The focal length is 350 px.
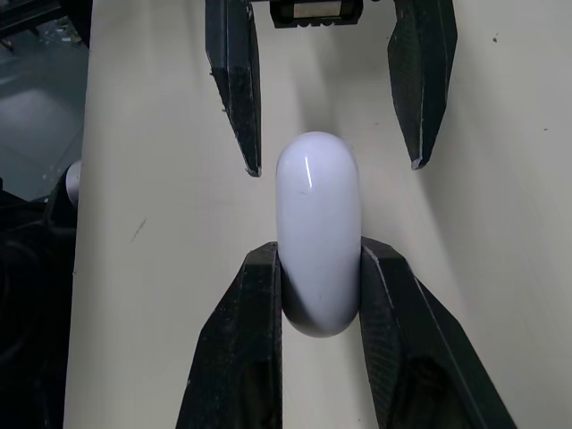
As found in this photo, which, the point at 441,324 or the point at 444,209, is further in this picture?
the point at 444,209

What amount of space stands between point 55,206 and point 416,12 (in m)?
0.361

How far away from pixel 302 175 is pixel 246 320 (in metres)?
0.035

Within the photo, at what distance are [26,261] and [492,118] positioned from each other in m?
0.360

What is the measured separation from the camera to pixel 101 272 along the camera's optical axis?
0.661ft

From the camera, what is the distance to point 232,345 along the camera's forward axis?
62mm

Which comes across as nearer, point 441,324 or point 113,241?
point 441,324

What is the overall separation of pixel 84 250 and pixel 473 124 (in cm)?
23.2

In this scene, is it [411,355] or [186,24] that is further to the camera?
[186,24]

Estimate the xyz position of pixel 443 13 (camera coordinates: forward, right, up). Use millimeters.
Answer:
(101, 45, 58)

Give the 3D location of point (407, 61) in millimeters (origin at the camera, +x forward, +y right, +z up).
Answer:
(107, 37, 47)

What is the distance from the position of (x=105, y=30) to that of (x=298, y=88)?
6.69 inches

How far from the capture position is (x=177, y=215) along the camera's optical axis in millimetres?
198

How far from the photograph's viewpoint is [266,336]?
0.206ft

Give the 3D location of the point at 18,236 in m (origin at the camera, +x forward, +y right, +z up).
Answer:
(0.308, -0.244, -0.022)

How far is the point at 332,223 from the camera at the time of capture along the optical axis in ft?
0.261

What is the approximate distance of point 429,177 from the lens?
175 mm

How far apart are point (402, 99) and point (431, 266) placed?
0.085 m

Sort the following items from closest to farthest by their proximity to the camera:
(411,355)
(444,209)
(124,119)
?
1. (411,355)
2. (444,209)
3. (124,119)

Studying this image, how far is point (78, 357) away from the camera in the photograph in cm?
19.2

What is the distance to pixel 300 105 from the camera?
205mm

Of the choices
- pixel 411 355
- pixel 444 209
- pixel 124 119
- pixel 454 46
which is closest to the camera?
pixel 411 355

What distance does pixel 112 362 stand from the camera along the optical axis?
0.610 feet
